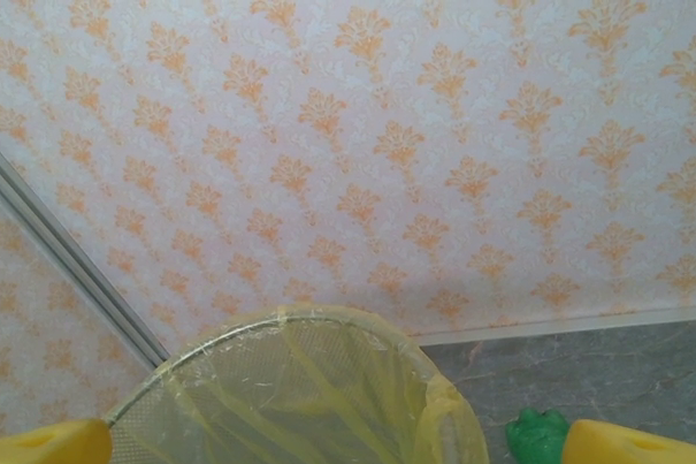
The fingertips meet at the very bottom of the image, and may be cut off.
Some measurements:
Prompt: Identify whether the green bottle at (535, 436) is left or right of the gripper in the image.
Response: right

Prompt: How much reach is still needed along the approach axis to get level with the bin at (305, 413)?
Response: 22.2 cm

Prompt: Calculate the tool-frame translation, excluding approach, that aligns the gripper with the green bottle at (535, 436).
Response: right: 19.1 cm; down: 25.9 cm

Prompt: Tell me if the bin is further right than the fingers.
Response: nope

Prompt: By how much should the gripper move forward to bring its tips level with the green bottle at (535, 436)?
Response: 25.0 cm

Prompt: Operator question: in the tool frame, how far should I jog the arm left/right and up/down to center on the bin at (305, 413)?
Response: left: 2.7 cm; down: 20.3 cm

